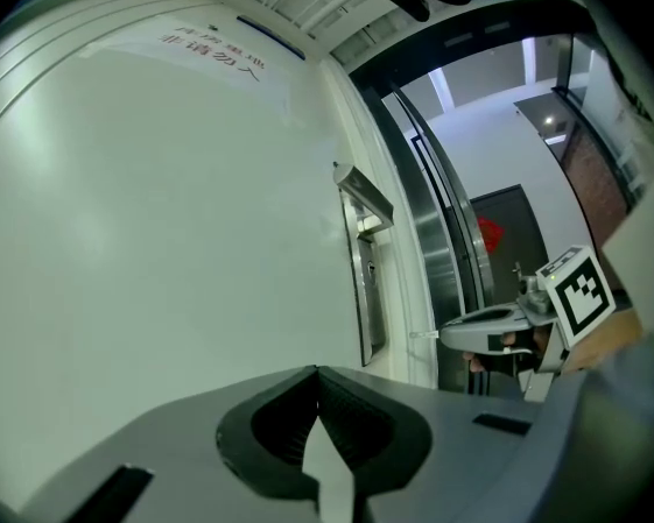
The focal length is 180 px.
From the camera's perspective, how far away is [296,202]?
0.658 ft

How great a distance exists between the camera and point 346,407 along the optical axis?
6.7cm

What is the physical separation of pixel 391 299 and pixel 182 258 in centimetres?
29.0

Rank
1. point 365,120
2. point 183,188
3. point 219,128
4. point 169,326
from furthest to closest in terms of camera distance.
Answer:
1. point 365,120
2. point 219,128
3. point 183,188
4. point 169,326

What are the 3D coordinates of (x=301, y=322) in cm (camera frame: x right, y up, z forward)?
(-2.4, -5.8, 15.9)

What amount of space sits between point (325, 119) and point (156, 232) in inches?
16.82

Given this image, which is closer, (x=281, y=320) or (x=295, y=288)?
(x=281, y=320)

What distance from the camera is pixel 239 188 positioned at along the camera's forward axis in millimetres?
148

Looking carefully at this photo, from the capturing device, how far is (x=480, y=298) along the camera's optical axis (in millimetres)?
427

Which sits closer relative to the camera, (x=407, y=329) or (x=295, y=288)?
(x=295, y=288)

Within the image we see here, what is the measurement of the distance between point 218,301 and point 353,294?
17.0 cm

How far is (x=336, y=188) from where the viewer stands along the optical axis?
0.282 meters

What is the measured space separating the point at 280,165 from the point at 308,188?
1.83 inches

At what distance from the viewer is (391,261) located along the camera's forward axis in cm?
30.7

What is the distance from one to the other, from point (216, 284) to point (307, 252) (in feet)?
0.332

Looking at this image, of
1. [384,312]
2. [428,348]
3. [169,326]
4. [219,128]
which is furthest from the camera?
[428,348]

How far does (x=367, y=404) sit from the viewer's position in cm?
5.7

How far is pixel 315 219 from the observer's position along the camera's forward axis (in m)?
0.218

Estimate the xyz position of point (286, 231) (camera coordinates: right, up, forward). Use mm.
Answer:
(-42, 32, 177)

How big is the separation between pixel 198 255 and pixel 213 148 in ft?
0.362

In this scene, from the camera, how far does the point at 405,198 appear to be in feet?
1.345

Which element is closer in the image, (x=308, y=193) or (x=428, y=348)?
(x=308, y=193)

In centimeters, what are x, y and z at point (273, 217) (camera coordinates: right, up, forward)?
(-5.3, 4.5, 16.9)
